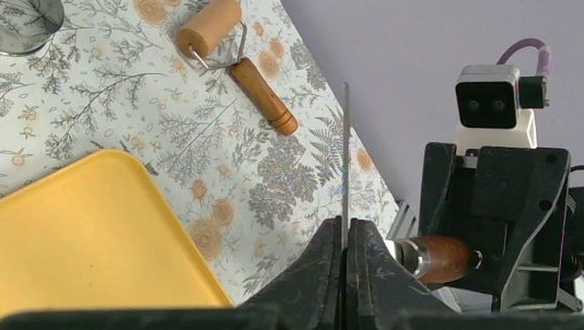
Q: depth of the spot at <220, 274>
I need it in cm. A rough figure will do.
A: 52 centimetres
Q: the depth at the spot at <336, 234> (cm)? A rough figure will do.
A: 12 centimetres
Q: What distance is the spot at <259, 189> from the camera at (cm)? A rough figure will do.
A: 60 centimetres
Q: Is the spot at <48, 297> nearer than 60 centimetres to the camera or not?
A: yes
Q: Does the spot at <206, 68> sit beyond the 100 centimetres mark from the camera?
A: no
